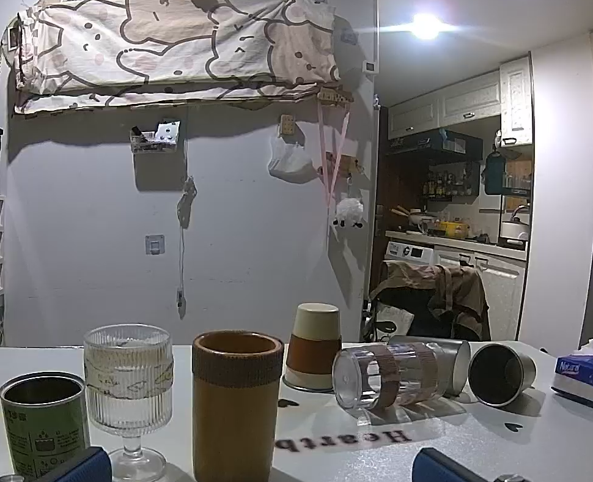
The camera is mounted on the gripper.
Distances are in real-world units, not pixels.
Prompt: How far is the spot at pixel (533,419) away from the spot at pixel (343,29)?
Response: 1284 millimetres

Prompt: Which of the spot at pixel (260,438) and the spot at pixel (7,307) is at the front, depth-wise?
Response: The spot at pixel (260,438)

Prompt: What's the range from the camera to the spot at pixel (533,419)?
Response: 504 millimetres

Prompt: Guess how far the spot at pixel (213,226) is from the lens.
Response: 1333 millimetres

Prompt: Am I right that the spot at pixel (343,29) is closer to the camera than the spot at pixel (254,388), or not? Write 1 for yes and 0 for no.
Response: 0

Prompt: How much distance separates the camera from the spot at pixel (475,185)?
Response: 3183 millimetres

